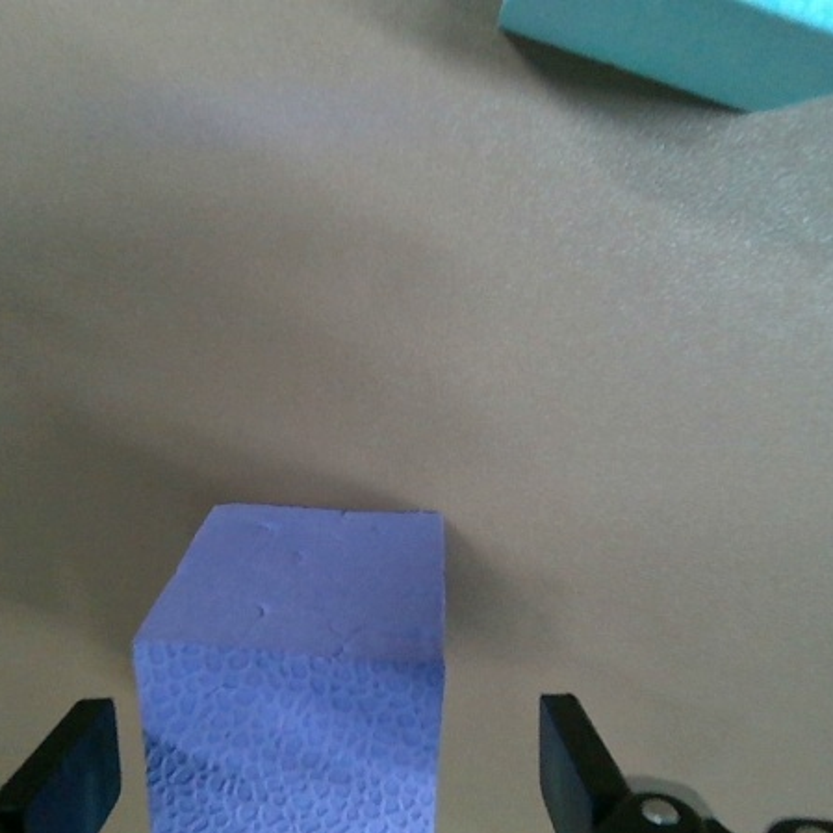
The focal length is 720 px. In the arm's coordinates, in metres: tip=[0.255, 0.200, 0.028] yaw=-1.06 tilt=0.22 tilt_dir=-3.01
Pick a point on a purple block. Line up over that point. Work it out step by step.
Purple block: pixel (288, 650)
Going straight down, the gripper lands at: (329, 709)
Gap right in the image: about -0.002 m
Gap up in the image: about 0.035 m
Image right, in the arm's axes = (cos(yaw), sin(yaw)) = (cos(-1.06), sin(-1.06)) = (0.489, -0.872)
Image up, in the arm's axes = (-sin(yaw), cos(yaw)) = (0.872, 0.489)
Move = gap right * image right + gap up * image up = -0.002 * (0.489, -0.872) + 0.035 * (0.872, 0.489) = (0.030, 0.019) m
Goal = tip + move = (0.255, 0.200) + (0.030, 0.019) = (0.285, 0.219) m
Length of the move = sqrt(0.030^2 + 0.019^2) = 0.036 m
Lined up already (within 0.02 m)? 0.036 >= 0.02, so no
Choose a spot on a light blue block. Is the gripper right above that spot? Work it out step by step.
Light blue block: pixel (746, 54)
Going straight down, the gripper lands at: (329, 709)
Gap right in the image: about 0.071 m
Gap up in the image: about 0.131 m
Image right, in the arm's axes = (cos(yaw), sin(yaw)) = (cos(-1.06), sin(-1.06)) = (0.489, -0.872)
Image up, in the arm's axes = (-sin(yaw), cos(yaw)) = (0.872, 0.489)
Move = gap right * image right + gap up * image up = 0.071 * (0.489, -0.872) + 0.131 * (0.872, 0.489) = (0.149, 0.002) m
Goal = tip + move = (0.255, 0.200) + (0.149, 0.002) = (0.404, 0.202) m
Length of the move = sqrt(0.149^2 + 0.002^2) = 0.149 m
Lined up (within 0.02 m)? 0.149 >= 0.02, so no
